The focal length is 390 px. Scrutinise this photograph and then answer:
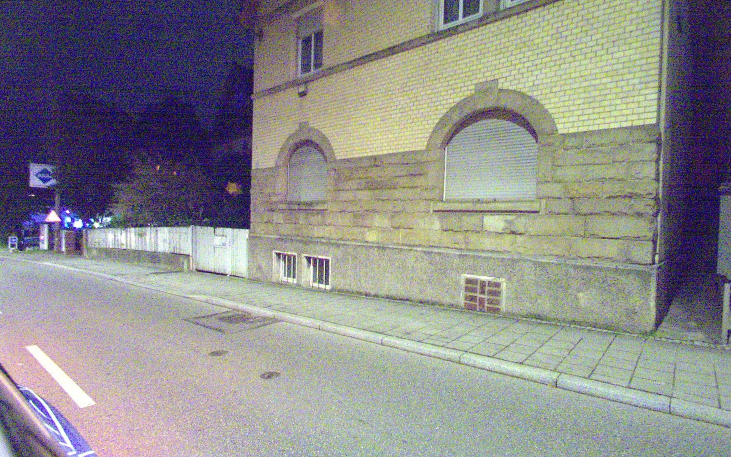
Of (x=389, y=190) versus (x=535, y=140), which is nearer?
(x=535, y=140)

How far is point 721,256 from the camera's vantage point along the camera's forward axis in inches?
418

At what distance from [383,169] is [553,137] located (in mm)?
3170

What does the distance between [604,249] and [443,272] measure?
2468 millimetres

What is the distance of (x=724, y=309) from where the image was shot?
20.1 ft

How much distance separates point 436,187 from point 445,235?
87 cm

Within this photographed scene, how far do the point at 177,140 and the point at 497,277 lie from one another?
140 ft

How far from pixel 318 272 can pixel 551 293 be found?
18.3 ft

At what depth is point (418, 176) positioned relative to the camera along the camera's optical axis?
23.8ft

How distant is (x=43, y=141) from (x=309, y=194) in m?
26.7

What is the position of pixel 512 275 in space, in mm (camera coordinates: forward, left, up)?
(6052, -2284, -703)

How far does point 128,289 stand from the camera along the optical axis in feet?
33.4

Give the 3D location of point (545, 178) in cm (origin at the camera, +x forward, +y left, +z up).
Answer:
(584, -270, 73)

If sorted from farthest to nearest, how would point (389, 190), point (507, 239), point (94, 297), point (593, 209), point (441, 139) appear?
point (94, 297) > point (389, 190) > point (441, 139) > point (507, 239) > point (593, 209)

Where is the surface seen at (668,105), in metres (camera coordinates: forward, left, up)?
(5.16, -4.01, 1.58)

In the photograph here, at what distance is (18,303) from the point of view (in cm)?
837

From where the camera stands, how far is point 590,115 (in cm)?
546

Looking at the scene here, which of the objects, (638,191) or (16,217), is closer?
(638,191)

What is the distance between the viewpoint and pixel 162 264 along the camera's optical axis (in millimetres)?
14578

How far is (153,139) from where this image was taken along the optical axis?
39340 mm

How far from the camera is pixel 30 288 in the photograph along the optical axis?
10.6 metres

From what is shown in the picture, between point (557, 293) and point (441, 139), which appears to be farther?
point (441, 139)

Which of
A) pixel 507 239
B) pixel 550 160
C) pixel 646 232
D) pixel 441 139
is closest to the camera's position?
pixel 646 232
